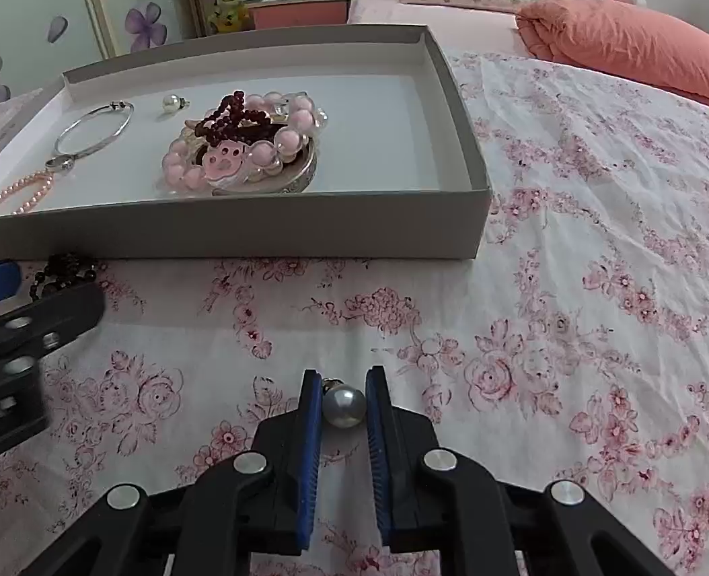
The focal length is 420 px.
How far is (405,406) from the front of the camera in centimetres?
12.6

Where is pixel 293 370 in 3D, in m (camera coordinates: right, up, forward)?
(-0.020, -0.027, 0.134)

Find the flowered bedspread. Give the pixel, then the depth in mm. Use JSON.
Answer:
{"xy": [614, 312], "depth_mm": 142}

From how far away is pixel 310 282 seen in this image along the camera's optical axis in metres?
0.16

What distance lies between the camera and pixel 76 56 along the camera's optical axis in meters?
1.05

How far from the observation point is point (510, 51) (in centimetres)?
107.0

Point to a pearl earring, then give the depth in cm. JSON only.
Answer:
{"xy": [343, 405], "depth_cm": 11.9}

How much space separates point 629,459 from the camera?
10.7cm

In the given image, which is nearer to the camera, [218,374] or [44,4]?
[218,374]

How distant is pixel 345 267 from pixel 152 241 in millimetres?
80

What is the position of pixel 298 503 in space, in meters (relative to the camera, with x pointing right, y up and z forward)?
(-0.010, -0.039, 0.067)

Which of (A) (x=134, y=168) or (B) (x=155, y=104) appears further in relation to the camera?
(B) (x=155, y=104)

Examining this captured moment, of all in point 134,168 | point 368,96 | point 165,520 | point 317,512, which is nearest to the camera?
point 165,520

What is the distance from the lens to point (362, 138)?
0.706ft

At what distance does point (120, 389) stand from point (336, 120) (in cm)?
18.3

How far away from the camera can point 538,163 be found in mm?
203

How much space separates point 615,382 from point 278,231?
5.31 inches

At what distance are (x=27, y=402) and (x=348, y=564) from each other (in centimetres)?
9.4

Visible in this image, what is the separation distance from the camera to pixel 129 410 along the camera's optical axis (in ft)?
0.41
